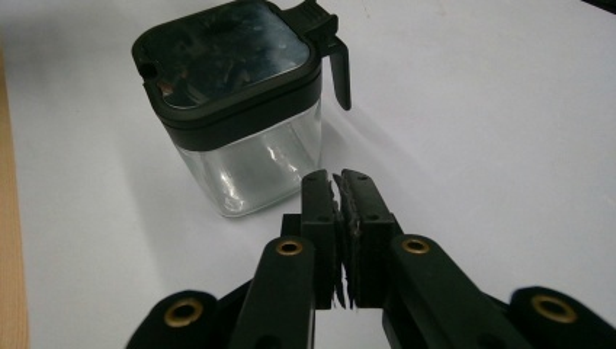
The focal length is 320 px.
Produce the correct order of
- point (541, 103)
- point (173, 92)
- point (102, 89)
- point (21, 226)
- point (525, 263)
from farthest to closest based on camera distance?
1. point (102, 89)
2. point (541, 103)
3. point (21, 226)
4. point (525, 263)
5. point (173, 92)

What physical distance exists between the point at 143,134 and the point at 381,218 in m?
0.215

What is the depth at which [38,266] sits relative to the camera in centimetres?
17.7

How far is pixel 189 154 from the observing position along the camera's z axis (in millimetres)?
135

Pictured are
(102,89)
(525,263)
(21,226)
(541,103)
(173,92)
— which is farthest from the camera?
(102,89)

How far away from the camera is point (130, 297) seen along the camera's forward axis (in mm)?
165

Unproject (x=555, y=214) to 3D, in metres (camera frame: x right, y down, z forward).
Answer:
(0.146, 0.024, 0.184)

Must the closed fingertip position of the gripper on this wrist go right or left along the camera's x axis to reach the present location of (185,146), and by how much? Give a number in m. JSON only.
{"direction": "left", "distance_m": 0.059}

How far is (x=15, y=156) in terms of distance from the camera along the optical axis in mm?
225

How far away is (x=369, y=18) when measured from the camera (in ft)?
1.012

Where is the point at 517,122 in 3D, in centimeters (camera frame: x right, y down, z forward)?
(15.1, -3.7, 22.5)

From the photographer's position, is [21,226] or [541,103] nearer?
[21,226]

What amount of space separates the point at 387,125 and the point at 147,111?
0.603 ft

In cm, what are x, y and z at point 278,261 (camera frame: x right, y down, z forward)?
(-0.6, 1.7, 6.3)

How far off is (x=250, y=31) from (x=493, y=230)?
0.551 ft

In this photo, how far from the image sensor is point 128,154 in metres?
0.221

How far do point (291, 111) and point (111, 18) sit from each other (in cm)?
30.3

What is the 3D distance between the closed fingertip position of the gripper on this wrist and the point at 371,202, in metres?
0.033

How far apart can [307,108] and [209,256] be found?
0.100 metres

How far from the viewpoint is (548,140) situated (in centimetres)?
21.6

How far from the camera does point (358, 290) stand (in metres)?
0.074

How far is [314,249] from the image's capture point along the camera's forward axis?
0.067m

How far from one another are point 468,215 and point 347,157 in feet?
0.266

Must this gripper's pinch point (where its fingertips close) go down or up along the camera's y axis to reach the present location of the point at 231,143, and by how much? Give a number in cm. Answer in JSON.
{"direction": "up", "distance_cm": 2.0}

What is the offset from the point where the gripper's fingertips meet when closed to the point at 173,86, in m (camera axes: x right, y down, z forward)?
(-0.062, -0.041, 0.012)

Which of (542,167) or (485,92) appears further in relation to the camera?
(485,92)

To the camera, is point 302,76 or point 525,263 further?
point 525,263
